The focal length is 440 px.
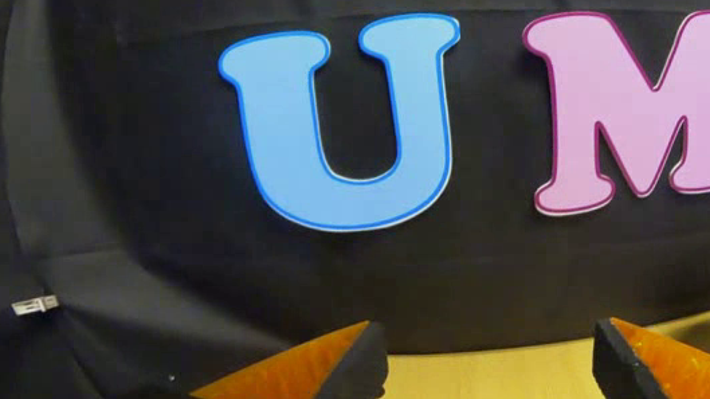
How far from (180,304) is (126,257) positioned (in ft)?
0.432

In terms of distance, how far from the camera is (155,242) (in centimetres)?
67.0

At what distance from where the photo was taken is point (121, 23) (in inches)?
21.70

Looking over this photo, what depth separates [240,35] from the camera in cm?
50.5

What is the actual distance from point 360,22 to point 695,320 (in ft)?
2.506

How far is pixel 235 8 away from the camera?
495 millimetres

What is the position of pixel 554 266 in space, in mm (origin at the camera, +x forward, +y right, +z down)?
(524, 259, 110)

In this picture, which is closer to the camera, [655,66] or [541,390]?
[655,66]

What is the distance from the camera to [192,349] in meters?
0.765

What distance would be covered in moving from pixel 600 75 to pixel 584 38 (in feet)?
0.178

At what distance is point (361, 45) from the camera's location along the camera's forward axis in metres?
0.471

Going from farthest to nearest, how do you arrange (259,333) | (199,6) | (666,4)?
(259,333) → (199,6) → (666,4)

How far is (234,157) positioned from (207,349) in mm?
458

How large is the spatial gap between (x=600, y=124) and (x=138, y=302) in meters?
0.839

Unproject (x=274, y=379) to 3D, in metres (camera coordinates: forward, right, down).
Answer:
(0.110, -0.026, 0.057)

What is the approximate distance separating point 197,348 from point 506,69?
0.772 meters

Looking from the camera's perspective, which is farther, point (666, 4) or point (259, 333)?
point (259, 333)

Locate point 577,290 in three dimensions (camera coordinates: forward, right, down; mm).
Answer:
(538, 302, 159)

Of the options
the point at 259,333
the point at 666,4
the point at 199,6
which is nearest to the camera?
the point at 666,4

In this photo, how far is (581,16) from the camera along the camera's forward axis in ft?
1.288

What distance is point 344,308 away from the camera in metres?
0.641

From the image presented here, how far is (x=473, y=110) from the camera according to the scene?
0.465 meters

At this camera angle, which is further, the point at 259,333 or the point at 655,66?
the point at 259,333
